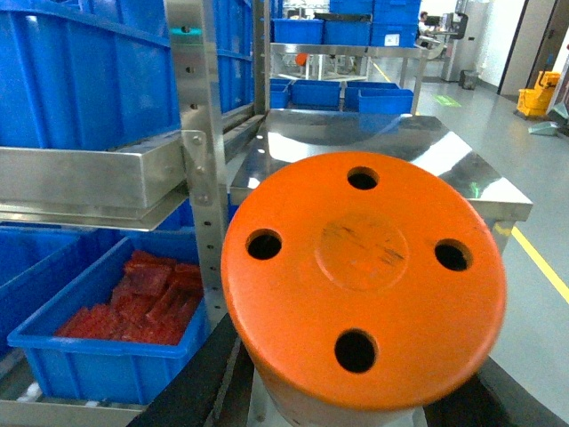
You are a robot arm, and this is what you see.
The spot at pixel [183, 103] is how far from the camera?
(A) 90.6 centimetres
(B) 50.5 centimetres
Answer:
(B)
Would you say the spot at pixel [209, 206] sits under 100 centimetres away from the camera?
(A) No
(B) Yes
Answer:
(B)
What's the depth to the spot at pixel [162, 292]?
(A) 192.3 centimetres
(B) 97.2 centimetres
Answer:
(B)
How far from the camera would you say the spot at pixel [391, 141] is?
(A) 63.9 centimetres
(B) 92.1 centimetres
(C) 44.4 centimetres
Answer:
(B)
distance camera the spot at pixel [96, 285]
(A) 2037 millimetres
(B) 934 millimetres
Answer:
(B)
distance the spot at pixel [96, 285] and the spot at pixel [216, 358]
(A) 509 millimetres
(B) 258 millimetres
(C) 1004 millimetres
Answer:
(C)
